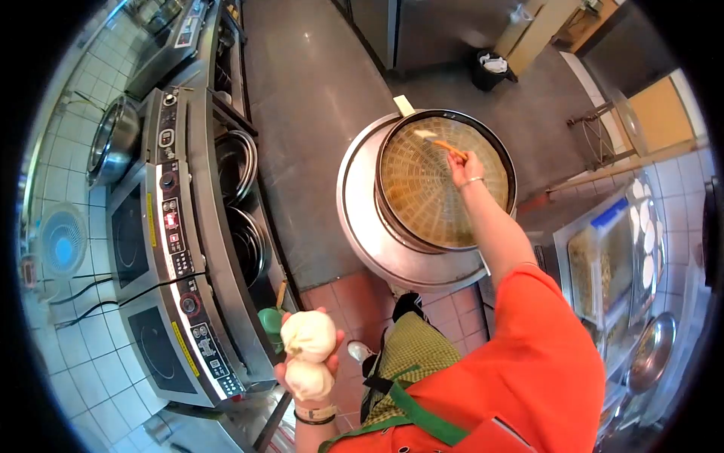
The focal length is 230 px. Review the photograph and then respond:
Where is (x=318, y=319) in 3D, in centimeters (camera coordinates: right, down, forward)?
(-5.8, 9.6, 24.7)

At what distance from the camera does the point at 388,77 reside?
124.3cm

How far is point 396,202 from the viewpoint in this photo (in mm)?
615

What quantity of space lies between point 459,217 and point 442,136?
24.6 cm

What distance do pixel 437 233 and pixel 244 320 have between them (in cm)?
64.4

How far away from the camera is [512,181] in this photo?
582 millimetres

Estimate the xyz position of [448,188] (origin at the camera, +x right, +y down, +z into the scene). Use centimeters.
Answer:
(22.5, -13.0, 61.9)

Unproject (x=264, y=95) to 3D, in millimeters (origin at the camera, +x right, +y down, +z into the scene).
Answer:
(-707, -941, 1244)

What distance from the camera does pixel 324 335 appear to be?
23.5 centimetres

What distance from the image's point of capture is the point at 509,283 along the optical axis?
10.28 inches

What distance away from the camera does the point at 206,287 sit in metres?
0.577

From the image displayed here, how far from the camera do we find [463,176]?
1.508 ft

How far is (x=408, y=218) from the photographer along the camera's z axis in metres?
0.613

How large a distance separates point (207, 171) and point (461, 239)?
0.844 meters

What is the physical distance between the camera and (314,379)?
226 millimetres
